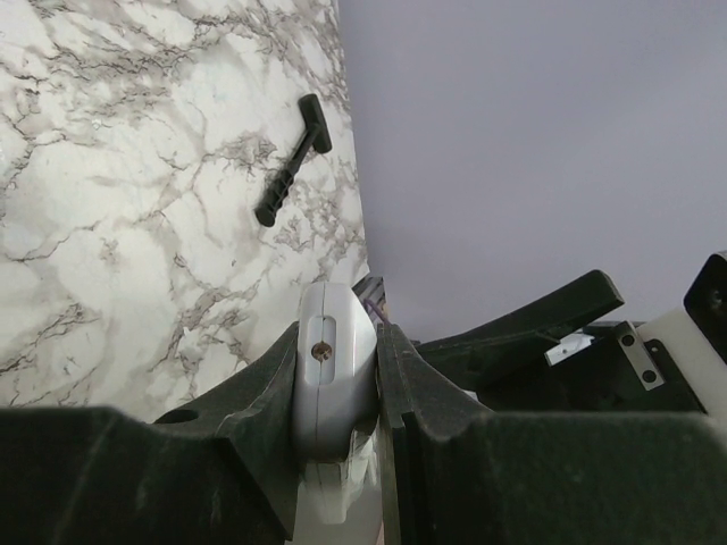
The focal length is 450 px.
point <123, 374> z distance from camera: 267 mm
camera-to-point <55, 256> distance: 228 mm
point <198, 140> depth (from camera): 346 mm
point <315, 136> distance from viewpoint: 552 mm
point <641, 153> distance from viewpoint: 667 mm
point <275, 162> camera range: 469 mm
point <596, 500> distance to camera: 30 mm
